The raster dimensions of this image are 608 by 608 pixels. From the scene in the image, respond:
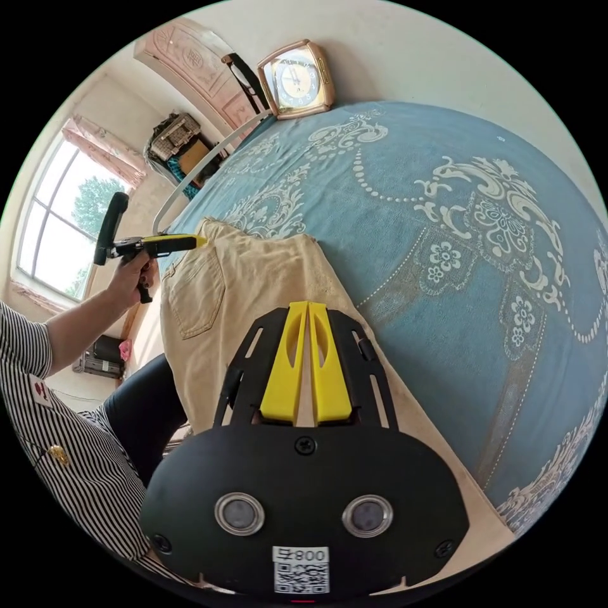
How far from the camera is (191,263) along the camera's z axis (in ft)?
1.090

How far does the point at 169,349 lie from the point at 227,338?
0.138 m

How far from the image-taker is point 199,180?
1504 mm

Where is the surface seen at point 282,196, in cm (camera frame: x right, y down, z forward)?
(-4.6, -22.0, 30.5)

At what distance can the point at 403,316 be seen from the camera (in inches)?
6.13

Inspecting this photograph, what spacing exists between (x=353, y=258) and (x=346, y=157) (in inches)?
9.76

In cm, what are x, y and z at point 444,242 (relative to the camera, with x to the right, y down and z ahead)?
(15.5, -7.4, 15.3)

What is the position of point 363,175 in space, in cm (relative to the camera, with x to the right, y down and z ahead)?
(9.4, -21.9, 23.4)

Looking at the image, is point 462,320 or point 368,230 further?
point 368,230

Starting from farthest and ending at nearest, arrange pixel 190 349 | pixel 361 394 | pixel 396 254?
pixel 190 349, pixel 396 254, pixel 361 394

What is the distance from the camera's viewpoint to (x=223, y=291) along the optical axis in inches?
10.27

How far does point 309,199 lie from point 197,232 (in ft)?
1.009

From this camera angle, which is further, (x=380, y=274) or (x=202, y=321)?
(x=202, y=321)

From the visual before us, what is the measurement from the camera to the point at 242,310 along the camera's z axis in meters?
0.232

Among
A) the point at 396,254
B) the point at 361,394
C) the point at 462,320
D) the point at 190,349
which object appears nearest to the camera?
the point at 361,394

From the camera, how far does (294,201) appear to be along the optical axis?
28.2 cm

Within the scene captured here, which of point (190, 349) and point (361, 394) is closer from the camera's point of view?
point (361, 394)

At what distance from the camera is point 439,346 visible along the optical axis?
13.2cm

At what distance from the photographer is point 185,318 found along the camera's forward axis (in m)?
0.279

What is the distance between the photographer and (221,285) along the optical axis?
266 mm

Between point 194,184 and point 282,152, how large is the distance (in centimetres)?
192.8

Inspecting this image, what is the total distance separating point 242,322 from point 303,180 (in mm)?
289

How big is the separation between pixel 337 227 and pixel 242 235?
17.9 cm
